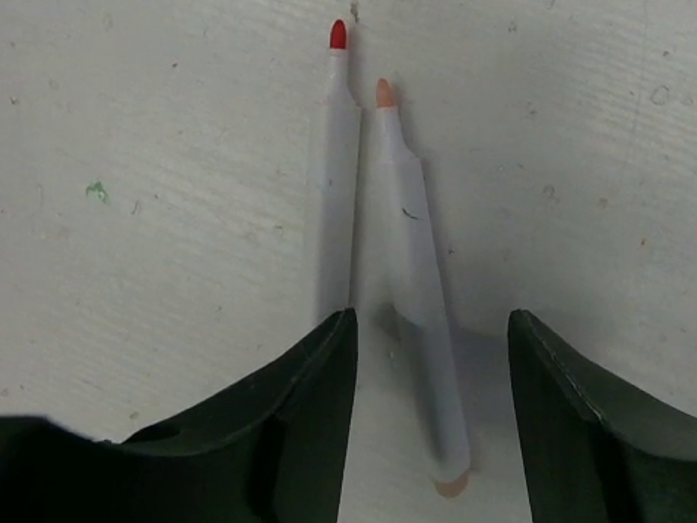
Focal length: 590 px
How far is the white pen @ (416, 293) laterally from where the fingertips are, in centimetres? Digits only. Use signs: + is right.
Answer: -0.4
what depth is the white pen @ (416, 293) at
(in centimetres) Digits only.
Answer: 15.3
